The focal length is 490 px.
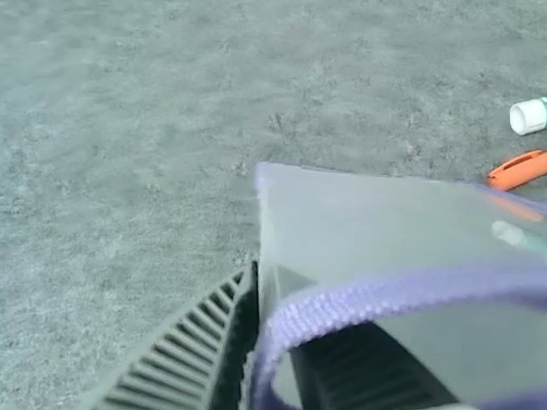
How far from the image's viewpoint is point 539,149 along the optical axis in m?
0.299

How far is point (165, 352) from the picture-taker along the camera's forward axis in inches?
3.93

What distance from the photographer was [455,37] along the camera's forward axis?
0.341 metres

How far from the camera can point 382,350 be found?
3.81 inches

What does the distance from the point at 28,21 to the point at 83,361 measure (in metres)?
0.264

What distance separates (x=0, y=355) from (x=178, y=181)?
0.138 m

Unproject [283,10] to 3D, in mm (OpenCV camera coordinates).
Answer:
(7, -146, 367)

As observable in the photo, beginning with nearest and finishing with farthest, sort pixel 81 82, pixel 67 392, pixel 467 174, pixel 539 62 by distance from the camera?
1. pixel 67 392
2. pixel 467 174
3. pixel 539 62
4. pixel 81 82

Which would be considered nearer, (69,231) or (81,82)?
(69,231)

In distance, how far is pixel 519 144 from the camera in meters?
0.303

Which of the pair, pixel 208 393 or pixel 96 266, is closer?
pixel 208 393

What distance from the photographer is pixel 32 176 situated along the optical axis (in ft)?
1.077

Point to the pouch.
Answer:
(410, 244)

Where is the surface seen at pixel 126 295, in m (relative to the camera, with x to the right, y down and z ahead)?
(-0.085, 0.052, 0.291)

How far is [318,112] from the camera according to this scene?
327 millimetres

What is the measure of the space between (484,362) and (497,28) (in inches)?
9.39

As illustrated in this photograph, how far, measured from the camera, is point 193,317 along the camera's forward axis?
0.112m

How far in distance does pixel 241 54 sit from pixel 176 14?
6.6cm
